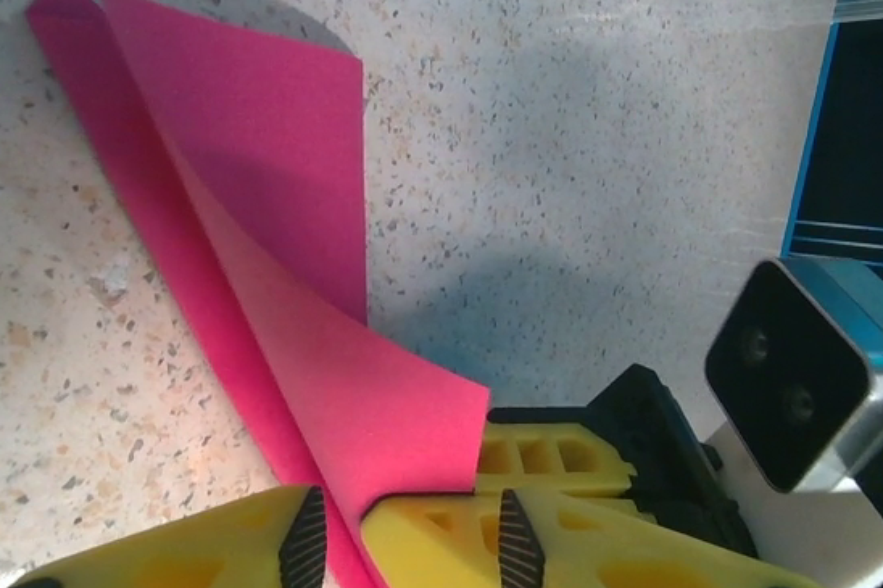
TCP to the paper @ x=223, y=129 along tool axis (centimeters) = 6.5
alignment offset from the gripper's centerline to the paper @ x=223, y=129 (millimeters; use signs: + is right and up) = [-41, 42]
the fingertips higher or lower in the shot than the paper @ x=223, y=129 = lower
